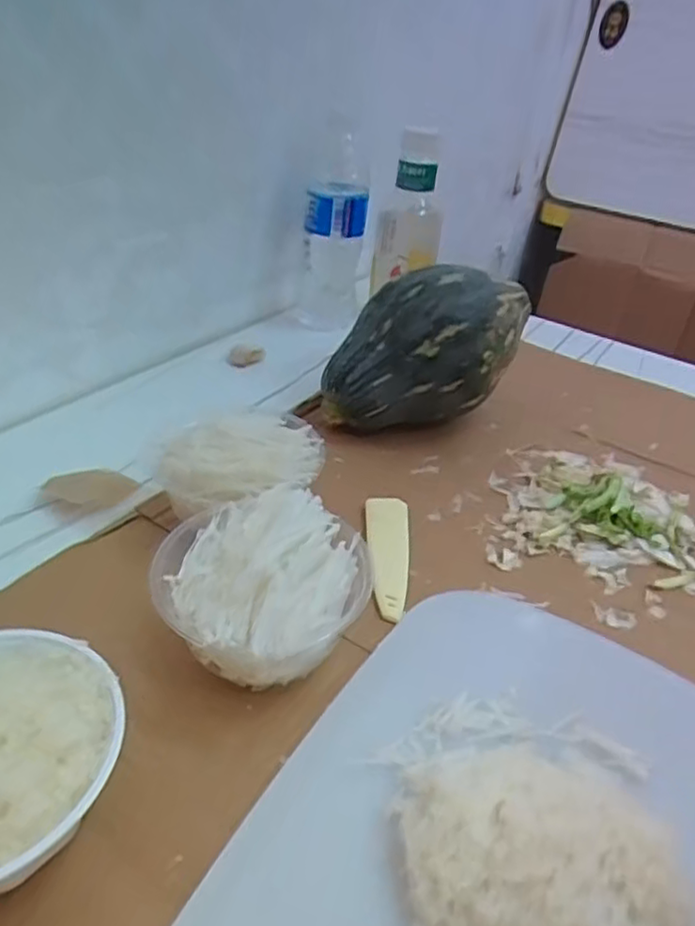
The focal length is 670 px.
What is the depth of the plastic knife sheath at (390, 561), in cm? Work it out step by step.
Endpoints: (387, 498), (391, 623)
Actual span: about 8.1 cm
Span in the image = sqrt((391 - 387)^2 + (623 - 498)^2) = 125 px
Distance from the camera = focal length * actual span / span in the image = 670 * 8.1 / 125 = 43.4 cm
